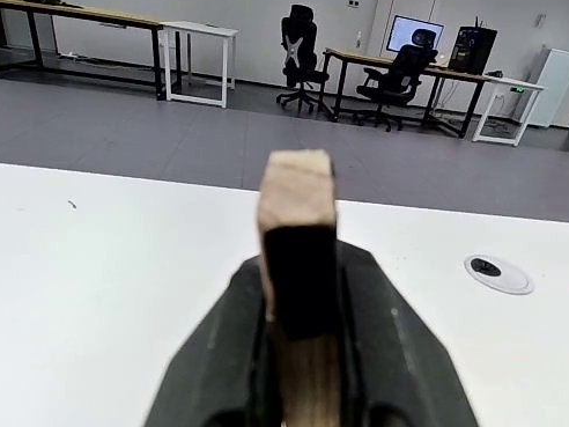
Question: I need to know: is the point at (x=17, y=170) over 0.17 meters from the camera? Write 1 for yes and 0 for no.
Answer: 1

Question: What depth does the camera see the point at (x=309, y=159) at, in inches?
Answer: About 2.9 inches from the camera.

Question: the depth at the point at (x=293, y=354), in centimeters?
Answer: The point at (x=293, y=354) sits about 6.7 centimeters away.

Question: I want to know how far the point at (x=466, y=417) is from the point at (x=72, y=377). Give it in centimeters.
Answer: Just about 19.3 centimeters.

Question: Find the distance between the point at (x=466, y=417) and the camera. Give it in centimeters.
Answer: About 5.1 centimeters.

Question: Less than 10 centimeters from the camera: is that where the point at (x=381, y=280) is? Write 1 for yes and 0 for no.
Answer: 1

